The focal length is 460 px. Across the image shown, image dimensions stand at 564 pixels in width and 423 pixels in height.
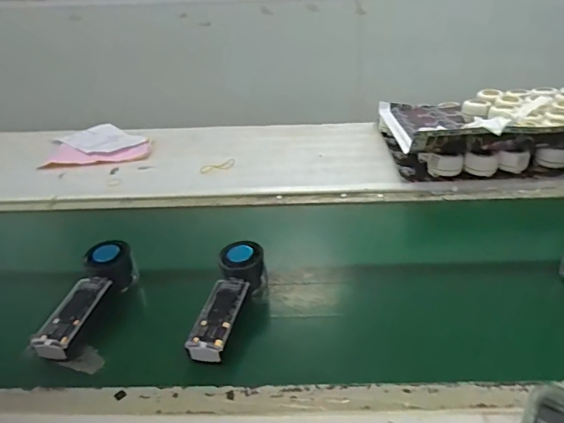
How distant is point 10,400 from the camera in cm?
47.8

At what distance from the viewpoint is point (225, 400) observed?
1.511 ft

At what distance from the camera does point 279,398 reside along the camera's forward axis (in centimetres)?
45.6

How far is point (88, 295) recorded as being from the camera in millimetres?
577

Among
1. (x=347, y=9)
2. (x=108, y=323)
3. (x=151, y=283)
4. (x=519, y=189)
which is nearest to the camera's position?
(x=108, y=323)

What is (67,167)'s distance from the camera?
105.6 cm

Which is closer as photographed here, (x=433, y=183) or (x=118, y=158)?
(x=433, y=183)

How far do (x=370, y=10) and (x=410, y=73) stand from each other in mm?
341

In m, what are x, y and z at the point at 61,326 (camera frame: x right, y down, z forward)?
(-0.247, 0.130, 0.544)

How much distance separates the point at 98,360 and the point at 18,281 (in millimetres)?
349

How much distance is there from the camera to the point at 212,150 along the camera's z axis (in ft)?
3.493

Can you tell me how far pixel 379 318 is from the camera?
0.614 metres

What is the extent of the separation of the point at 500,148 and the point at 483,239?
177 mm

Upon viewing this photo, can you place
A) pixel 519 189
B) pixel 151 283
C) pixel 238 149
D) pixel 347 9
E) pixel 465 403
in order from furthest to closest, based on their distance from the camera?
1. pixel 347 9
2. pixel 238 149
3. pixel 519 189
4. pixel 151 283
5. pixel 465 403

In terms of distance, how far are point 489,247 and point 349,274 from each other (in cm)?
38.6

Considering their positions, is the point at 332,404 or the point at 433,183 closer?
the point at 332,404

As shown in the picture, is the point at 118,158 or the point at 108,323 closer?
the point at 108,323

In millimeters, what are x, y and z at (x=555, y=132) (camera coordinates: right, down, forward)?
(499, -145, 807)

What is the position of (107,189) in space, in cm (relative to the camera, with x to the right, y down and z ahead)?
(-35.1, -4.5, 97.3)

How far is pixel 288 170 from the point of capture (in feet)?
3.395

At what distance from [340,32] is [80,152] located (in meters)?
1.310

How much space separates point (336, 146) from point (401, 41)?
3.997 feet

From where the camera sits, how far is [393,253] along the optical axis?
3.049ft
